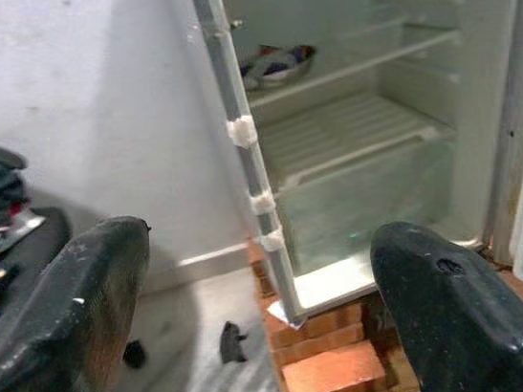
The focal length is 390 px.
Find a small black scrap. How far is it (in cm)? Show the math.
Position in the image: (231, 340)
Opposite edges: (232, 362), (234, 324)
Span in the image = sqrt((234 - 232)^2 + (362 - 324)^2) = 38 px
True span: about 10.6 cm
Distance from the camera = focal length * true span / span in the image = 390 * 10.6 / 38 = 108.8 cm
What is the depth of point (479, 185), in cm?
72.3
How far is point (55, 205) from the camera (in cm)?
105.8
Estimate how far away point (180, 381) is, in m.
0.982
